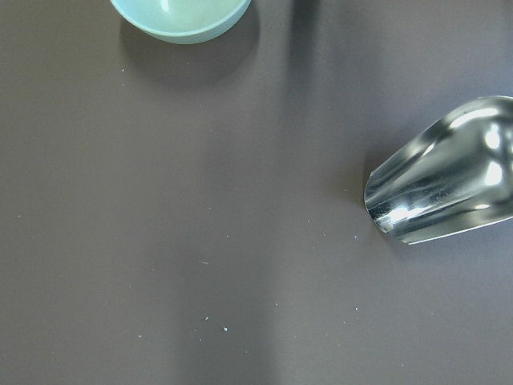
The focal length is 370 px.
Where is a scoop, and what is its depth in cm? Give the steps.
Location: (446, 184)
Edge pixels: (432, 126), (460, 232)
Apparent span = sqrt((460 - 432)^2 + (232 - 126)^2) = 110 px
Actual span ≈ 9.2 cm
Depth = focal length * actual span / apparent span = 370 * 9.2 / 110 = 30.9 cm
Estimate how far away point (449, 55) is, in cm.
33.7
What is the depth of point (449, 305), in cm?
32.4
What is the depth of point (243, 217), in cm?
34.1
